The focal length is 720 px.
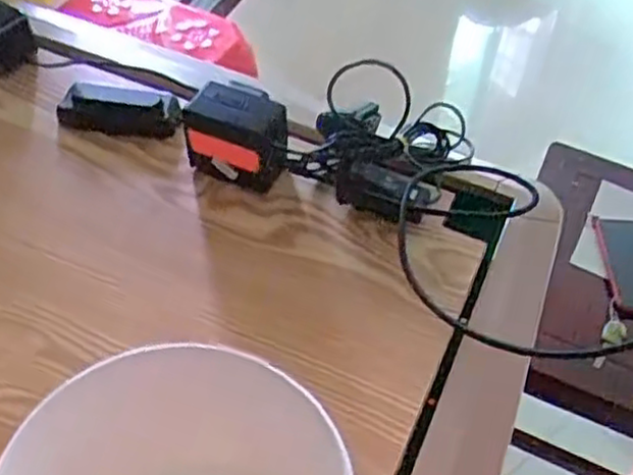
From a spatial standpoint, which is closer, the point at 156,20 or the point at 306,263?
the point at 306,263

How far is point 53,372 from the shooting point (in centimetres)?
51.8

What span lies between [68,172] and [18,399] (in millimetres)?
223

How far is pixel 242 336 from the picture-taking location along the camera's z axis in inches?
21.60

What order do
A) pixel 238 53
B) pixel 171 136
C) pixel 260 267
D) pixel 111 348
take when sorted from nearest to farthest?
pixel 111 348 → pixel 260 267 → pixel 171 136 → pixel 238 53

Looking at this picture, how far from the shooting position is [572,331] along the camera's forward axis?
0.94 m

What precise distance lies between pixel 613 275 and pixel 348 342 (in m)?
0.62

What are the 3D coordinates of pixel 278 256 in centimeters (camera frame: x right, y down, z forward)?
(-3.1, 1.6, 59.8)

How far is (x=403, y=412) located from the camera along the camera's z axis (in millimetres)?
511

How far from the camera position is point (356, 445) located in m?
0.49

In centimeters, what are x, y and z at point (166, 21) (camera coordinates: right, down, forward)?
(-22.9, -32.9, 111.0)

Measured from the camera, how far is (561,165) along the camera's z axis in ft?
3.91

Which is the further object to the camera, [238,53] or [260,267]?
[238,53]

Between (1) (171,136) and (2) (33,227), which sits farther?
(1) (171,136)

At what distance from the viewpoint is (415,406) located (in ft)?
1.69

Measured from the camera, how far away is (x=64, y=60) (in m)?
0.72

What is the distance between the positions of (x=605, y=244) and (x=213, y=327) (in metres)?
0.71

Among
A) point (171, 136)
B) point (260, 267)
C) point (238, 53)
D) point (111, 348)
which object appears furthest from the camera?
point (238, 53)

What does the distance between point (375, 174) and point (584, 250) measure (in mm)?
532

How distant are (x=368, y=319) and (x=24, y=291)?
26.4 cm

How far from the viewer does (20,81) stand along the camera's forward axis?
0.72 metres

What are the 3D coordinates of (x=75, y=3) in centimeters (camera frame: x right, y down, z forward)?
(-38.3, -37.3, 116.5)

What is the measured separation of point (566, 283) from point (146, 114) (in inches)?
24.53
